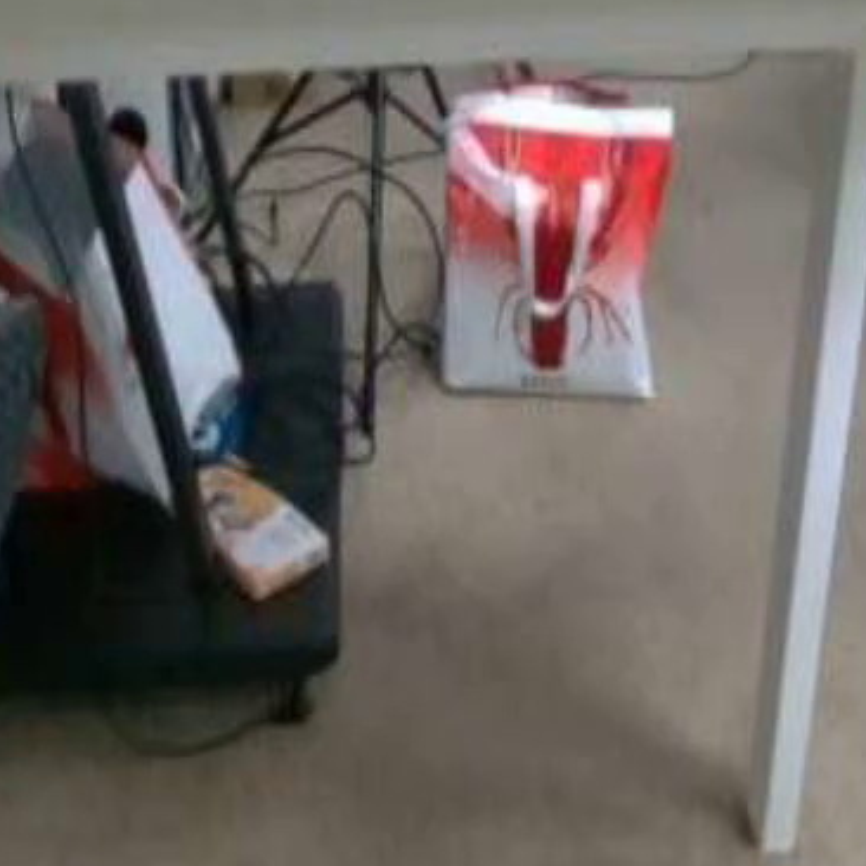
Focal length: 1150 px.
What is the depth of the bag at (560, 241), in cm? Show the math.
Physical span ≈ 27.6 cm
Opposite edges: (447, 236), (648, 245)
Span in the image = √((648 - 447)² + (245 - 236)²) = 201 px
Distance = focal length · physical span / span in the image = 1150 · 27.6 / 201 = 157.9 cm
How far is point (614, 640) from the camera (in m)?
1.245
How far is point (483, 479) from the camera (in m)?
1.493
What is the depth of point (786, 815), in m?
0.989
